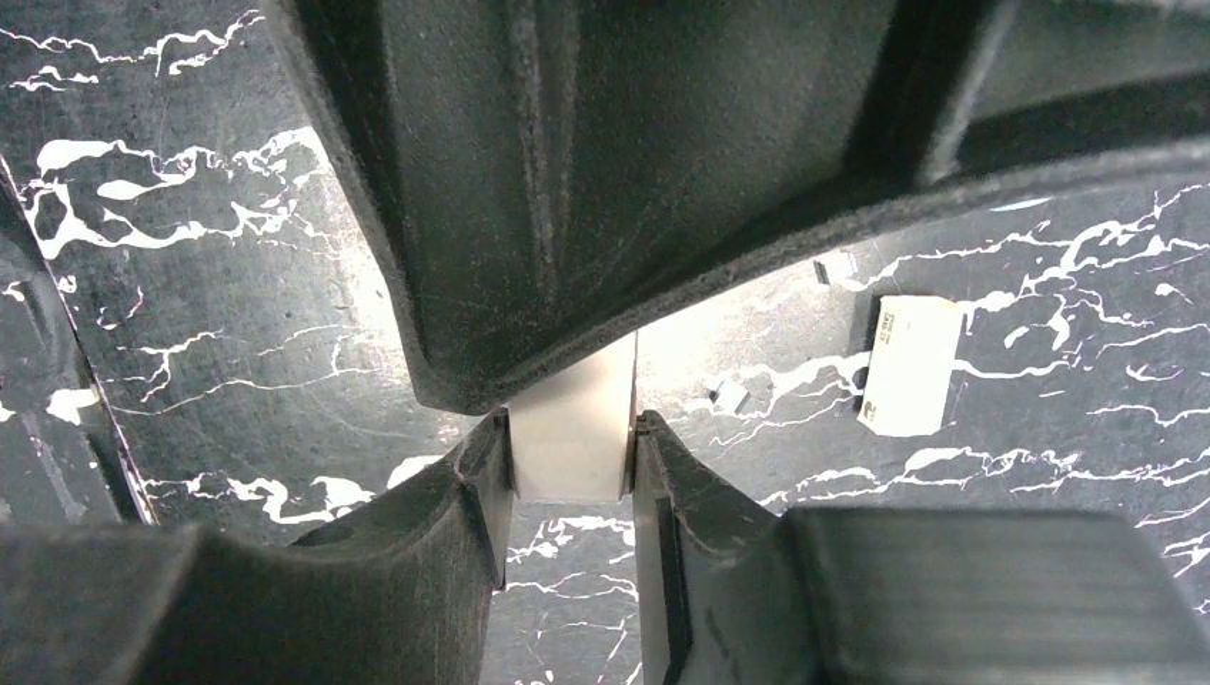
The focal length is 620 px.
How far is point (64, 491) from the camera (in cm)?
25.5
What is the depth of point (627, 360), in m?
0.12
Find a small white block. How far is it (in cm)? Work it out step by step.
Location: (918, 334)
Endpoints: (897, 436), (923, 297)
Apparent size = sqrt((923 - 897)**2 + (436 - 297)**2) = 141 px
Actual size ~ 5.7 cm
Depth = focal length * actual size / apparent size = 620 * 5.7 / 141 = 25.1 cm
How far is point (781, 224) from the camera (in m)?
0.07
